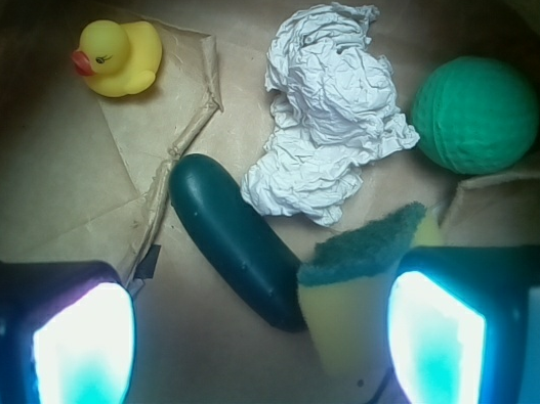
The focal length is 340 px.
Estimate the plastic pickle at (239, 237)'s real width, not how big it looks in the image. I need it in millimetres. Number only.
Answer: 24
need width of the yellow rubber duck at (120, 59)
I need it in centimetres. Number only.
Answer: 3
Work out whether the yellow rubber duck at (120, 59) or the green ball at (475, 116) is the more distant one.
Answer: yellow rubber duck
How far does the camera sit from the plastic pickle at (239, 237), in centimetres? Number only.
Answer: 12
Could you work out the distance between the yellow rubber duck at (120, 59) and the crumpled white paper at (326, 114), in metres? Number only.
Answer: 0.08
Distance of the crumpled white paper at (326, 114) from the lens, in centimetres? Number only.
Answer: 11
